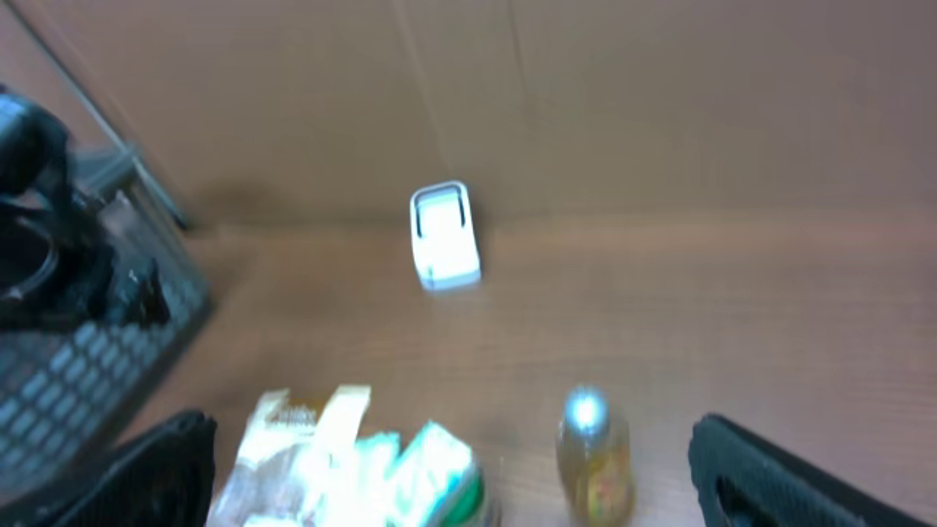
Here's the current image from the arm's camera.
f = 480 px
Relative to the jaws and in their own frame, the bottle at (593, 447) is 9.0 centimeters right, 18.6 centimeters down and 17.7 centimeters forward.
